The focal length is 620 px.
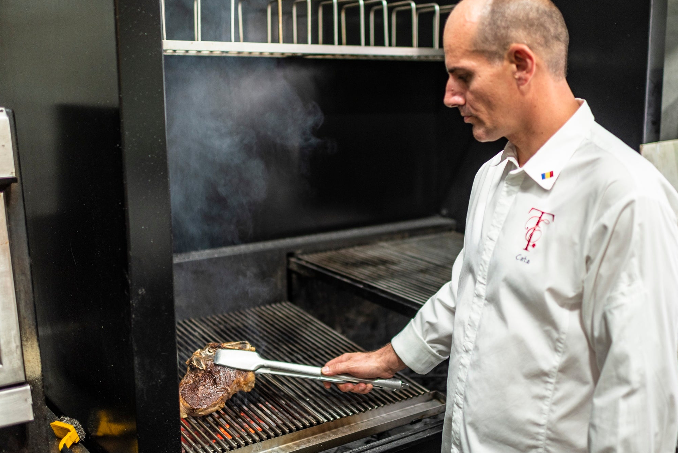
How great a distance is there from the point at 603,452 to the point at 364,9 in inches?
79.5

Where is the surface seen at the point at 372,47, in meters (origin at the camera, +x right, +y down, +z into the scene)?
(0.12, -0.62, 2.16)

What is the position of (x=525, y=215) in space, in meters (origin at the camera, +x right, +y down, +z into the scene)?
(0.35, -0.02, 1.18)

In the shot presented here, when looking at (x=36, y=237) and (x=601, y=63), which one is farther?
(x=601, y=63)

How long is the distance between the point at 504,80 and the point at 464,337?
20.4 inches

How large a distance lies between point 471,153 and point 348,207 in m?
0.58

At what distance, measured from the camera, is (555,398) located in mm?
1138

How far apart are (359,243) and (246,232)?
1.67 feet

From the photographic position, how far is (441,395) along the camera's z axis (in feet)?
5.58

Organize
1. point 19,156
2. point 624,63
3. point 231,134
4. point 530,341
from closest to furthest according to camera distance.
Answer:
point 530,341, point 19,156, point 624,63, point 231,134

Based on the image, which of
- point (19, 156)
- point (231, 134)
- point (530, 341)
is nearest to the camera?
point (530, 341)

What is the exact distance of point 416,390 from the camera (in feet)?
5.65

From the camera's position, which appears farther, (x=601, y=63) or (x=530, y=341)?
(x=601, y=63)

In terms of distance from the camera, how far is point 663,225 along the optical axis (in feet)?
3.23

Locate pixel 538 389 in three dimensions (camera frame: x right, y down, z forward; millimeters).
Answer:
(370, 302, 1155)

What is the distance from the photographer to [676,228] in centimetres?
101

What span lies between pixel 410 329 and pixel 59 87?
3.08 ft

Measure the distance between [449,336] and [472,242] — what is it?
0.26 meters

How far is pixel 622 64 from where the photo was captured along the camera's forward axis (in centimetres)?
192

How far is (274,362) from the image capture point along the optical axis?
153 centimetres

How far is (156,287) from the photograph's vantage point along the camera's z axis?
1147mm

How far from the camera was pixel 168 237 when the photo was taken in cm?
114

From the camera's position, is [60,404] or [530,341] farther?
[60,404]
